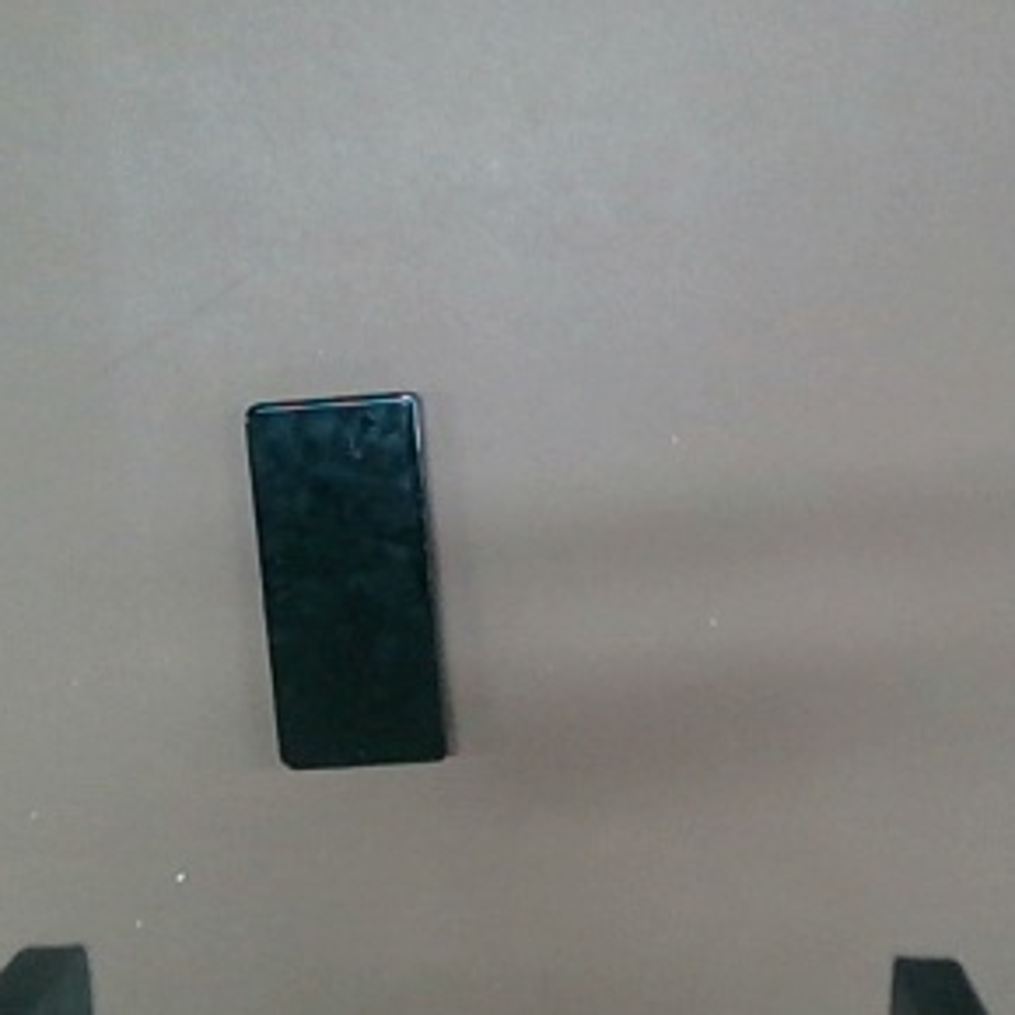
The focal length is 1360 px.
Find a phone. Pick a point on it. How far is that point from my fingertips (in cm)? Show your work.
Where the fingertips would meet: at (504, 988), depth: about 16.4 cm
Phone: at (341, 491), depth: about 56.6 cm
Ahead = object depth - fingertip depth = 56.6 - 16.4 = 40.2 cm
Right of the fingertips: about -9.4 cm
Down from the fingertips: about -6.1 cm
Straight-line distance = sqrt(ahead^2 + right^2 + down^2) = sqrt(40.2^2 + (-9.4)^2 + (-6.1)^2) = 41.7 cm
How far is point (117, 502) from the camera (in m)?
0.571
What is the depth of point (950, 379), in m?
0.568
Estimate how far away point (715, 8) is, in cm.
54.6
